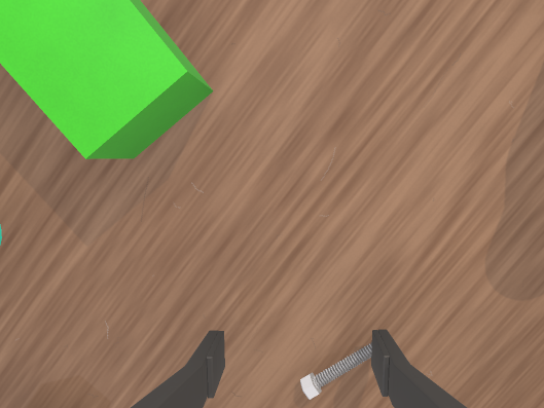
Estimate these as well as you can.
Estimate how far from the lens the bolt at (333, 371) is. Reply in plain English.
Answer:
It's about 6.0 inches away.
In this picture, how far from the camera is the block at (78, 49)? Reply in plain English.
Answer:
Roughly 4.6 inches from the viewpoint.
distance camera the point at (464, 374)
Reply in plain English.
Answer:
The point at (464, 374) sits about 6.1 inches away.
